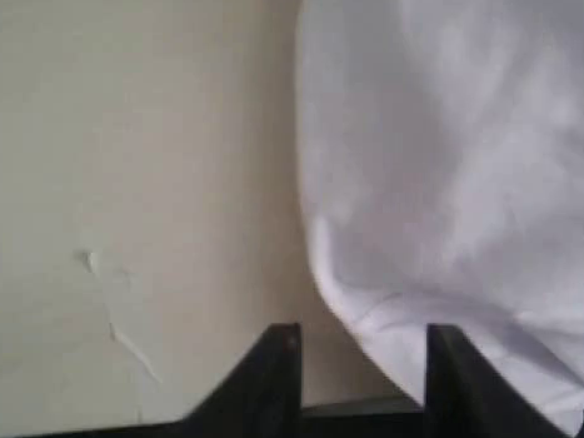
### In the left-right direction, how far is the shirt at <525, 158> from the fingers?
Right by 57 millimeters.

### How far must the end effector move forward until its tips are level with the shirt at <525, 158>?
108 millimeters.

### Does pointing the jaws straight at the shirt at <525, 158> require an upward or a downward shift in the gripper camera image?
Up.

